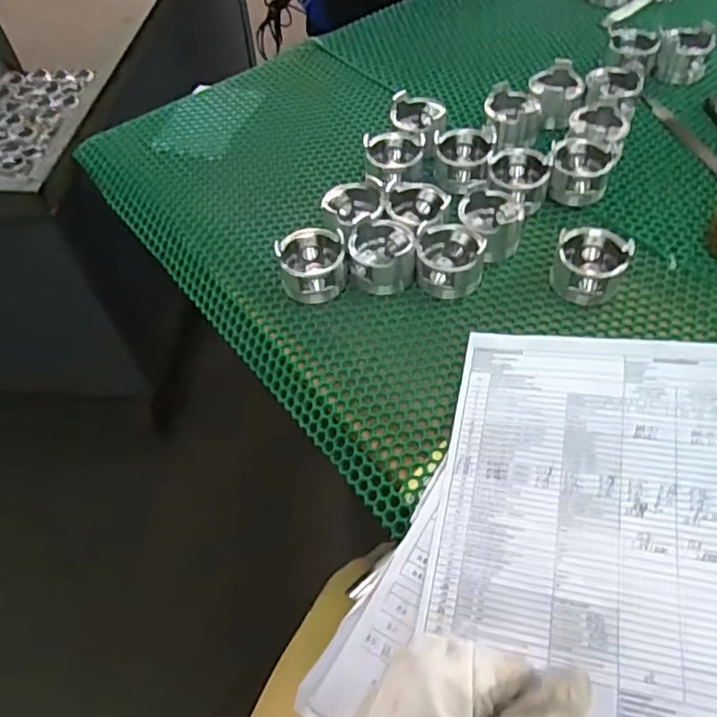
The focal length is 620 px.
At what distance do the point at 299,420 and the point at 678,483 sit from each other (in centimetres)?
30.2

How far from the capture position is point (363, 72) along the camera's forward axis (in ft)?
2.767

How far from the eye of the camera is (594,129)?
2.164ft

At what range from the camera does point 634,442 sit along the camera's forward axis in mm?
460

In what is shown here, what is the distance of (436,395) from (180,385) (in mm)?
855

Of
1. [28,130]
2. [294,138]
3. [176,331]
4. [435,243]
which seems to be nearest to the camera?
[435,243]

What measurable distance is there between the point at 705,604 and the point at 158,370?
40.15 inches

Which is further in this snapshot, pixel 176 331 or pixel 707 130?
pixel 176 331

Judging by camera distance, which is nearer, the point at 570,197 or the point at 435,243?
the point at 435,243

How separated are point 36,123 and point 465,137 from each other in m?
1.357

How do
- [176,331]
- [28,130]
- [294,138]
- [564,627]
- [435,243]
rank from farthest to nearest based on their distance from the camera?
[28,130] > [176,331] > [294,138] > [435,243] > [564,627]

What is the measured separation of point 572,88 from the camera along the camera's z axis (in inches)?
28.34

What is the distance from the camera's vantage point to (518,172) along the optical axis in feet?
2.176

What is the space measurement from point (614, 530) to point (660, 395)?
11.2 cm

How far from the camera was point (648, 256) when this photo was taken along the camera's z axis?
60.9cm

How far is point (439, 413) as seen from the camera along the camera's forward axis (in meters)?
0.524

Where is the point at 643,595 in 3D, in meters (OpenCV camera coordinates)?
(0.188, 0.156, 0.407)

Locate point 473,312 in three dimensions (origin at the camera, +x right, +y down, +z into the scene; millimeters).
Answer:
(110, -44, 588)

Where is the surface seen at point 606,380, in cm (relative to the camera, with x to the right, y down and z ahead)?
(19.7, 1.7, 48.9)

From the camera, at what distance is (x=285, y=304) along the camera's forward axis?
0.608 metres

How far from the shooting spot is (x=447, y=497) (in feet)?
1.530

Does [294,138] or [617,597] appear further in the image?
[294,138]

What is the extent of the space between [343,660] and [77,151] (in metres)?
0.683
